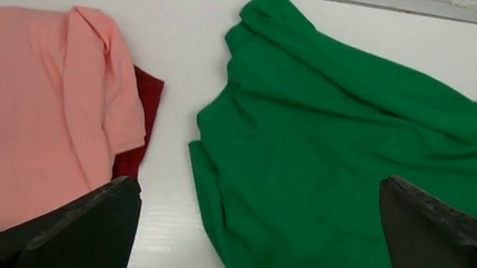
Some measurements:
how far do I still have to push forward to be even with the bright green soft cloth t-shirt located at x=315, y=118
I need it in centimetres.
23.1 centimetres
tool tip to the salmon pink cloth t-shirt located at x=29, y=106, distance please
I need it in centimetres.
32.4 centimetres
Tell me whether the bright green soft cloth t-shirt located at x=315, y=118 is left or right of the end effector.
right
